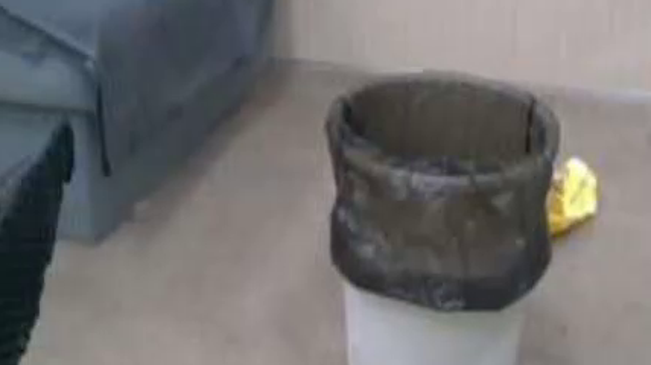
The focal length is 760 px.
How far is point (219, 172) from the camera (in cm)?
137.7
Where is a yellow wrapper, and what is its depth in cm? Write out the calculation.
Location: (574, 184)
Endpoints: (572, 158), (572, 227)
Size in pixels = 227 - 158 = 69 px
True size ≈ 11.5 cm
Depth = focal length * true size / size in pixels = 760 * 11.5 / 69 = 126.7 cm
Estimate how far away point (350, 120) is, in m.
0.872
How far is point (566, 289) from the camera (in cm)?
107.8
